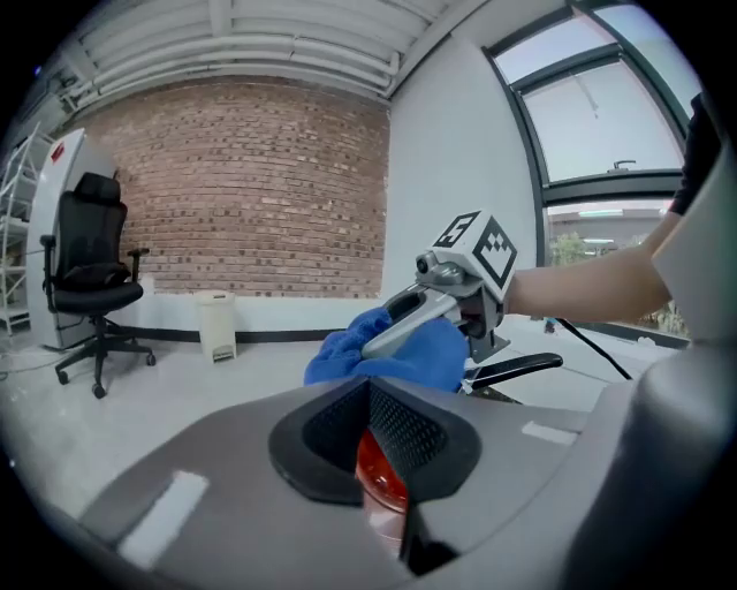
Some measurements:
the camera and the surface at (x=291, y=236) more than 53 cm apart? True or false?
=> true
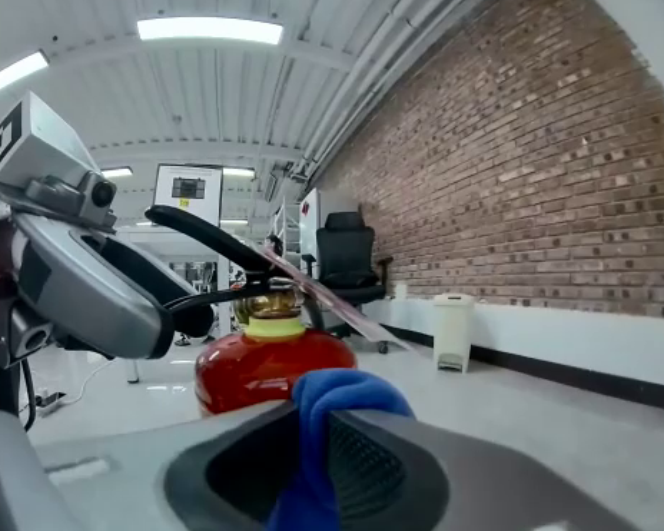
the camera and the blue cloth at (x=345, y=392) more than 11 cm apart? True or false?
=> false
